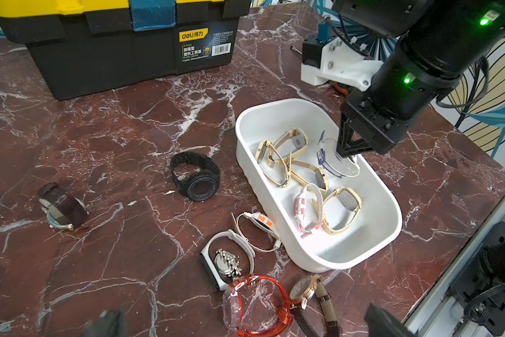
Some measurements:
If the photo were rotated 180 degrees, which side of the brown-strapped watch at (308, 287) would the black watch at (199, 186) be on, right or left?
right
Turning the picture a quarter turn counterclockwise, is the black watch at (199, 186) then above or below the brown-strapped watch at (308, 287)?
below
